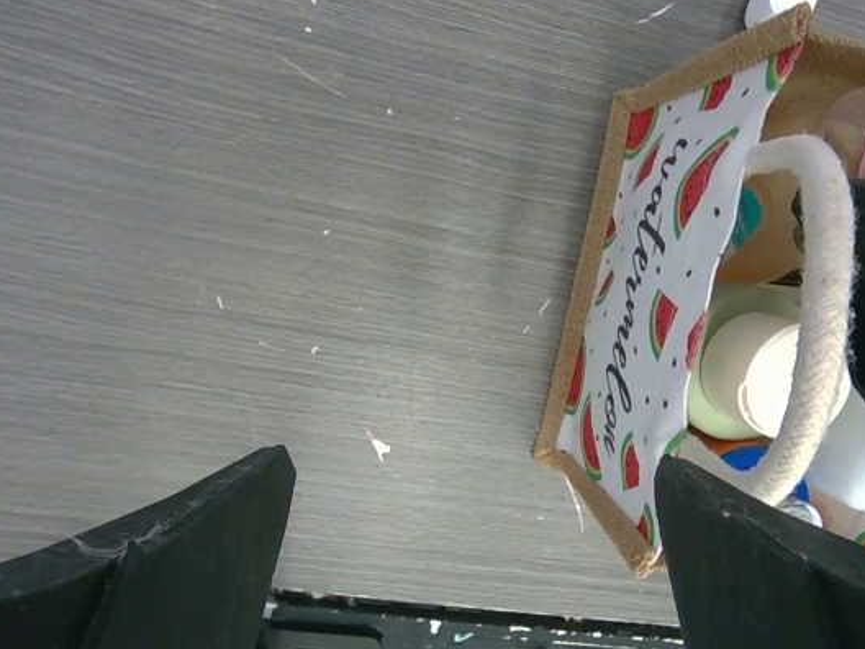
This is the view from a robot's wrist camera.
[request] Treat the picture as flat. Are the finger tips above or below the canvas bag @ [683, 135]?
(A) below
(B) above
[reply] (A) below
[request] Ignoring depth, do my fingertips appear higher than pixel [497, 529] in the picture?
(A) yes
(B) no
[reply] (A) yes
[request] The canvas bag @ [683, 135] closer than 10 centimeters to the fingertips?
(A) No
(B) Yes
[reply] (A) No
